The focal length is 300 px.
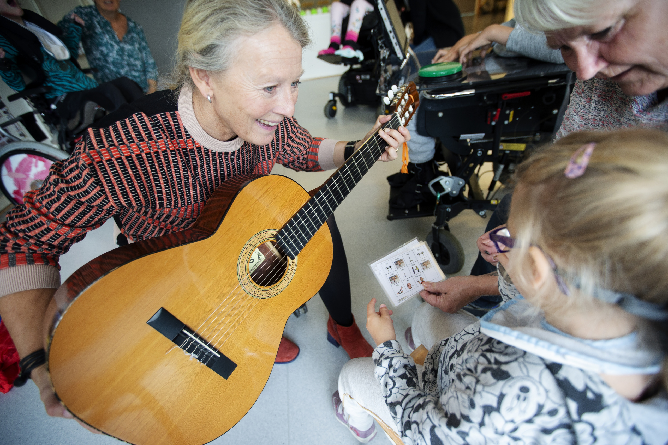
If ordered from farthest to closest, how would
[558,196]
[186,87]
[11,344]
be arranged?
[11,344] → [186,87] → [558,196]

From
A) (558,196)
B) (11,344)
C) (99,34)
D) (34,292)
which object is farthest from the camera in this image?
(99,34)

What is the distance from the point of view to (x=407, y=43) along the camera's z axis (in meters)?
2.18

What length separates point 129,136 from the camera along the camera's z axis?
0.83 m

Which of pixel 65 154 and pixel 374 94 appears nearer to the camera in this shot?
pixel 65 154

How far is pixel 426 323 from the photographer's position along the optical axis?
40.8 inches

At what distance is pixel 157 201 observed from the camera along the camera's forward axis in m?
0.93

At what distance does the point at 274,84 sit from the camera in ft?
2.69

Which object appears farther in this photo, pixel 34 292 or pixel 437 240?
pixel 437 240

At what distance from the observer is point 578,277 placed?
44cm

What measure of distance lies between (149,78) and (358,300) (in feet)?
8.64

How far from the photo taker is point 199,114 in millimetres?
910

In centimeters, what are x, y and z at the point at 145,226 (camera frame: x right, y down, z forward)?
(-61, 1, 99)

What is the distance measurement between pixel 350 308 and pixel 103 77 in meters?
2.74

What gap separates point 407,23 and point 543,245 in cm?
277

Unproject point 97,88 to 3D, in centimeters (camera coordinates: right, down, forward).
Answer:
(-156, -88, 200)

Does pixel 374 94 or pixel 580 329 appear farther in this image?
pixel 374 94

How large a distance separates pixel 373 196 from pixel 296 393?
4.78 feet

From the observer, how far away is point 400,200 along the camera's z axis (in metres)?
1.88

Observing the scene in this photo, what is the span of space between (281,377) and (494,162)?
1.49 meters

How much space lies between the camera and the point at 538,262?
48cm

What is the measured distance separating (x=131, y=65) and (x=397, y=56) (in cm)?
212

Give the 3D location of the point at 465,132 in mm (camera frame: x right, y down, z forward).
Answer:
(608, -418, 1407)
